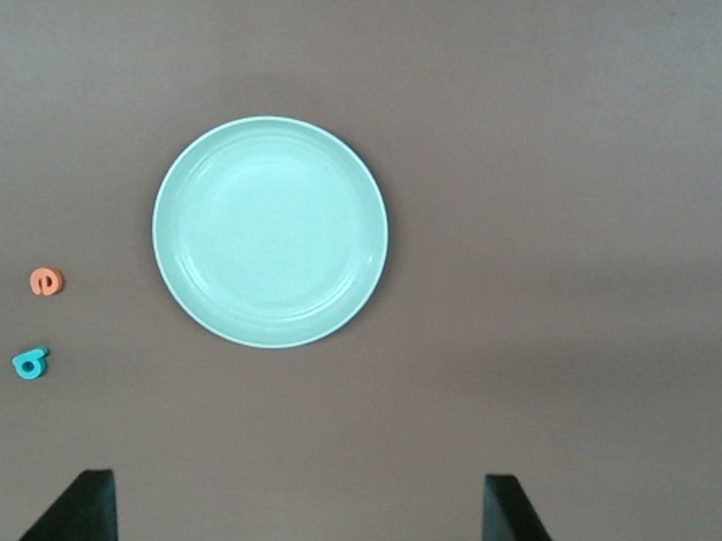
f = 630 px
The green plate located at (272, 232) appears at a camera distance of 54.6 centimeters.
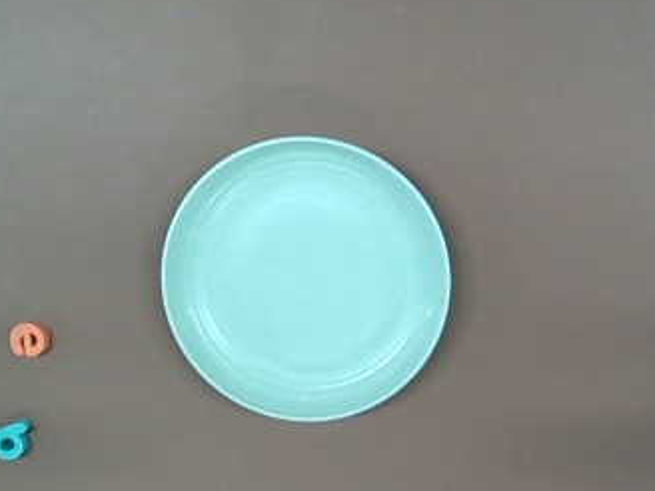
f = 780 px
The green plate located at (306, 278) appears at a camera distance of 55.3 centimeters.
